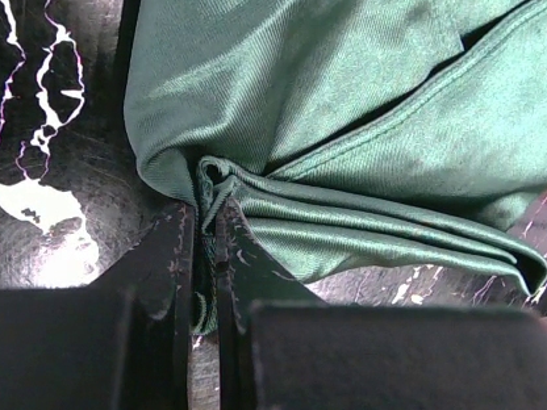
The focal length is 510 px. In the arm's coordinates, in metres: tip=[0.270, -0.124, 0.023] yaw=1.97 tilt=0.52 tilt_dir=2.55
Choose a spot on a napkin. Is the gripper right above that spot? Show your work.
Napkin: at (346, 16)
Spot straight below the gripper: (209, 205)
Offset right in the picture ≈ 0.049 m
Offset up in the picture ≈ 0.047 m
Picture right, in the arm's axes = (cos(yaw), sin(yaw)) = (cos(1.97), sin(1.97)) = (-0.389, 0.921)
Picture up, in the arm's axes = (-sin(yaw), cos(yaw)) = (-0.921, -0.389)
Move = offset right · picture right + offset up · picture up = 0.049 · (-0.389, 0.921) + 0.047 · (-0.921, -0.389) = (-0.062, 0.027) m
Target = tip + move = (0.270, -0.124) + (-0.062, 0.027) = (0.208, -0.097) m
Distance to move = √((-0.062)² + 0.027²) = 0.068 m
Lined up (within 0.02 m)? 0.068 ≥ 0.02, so no
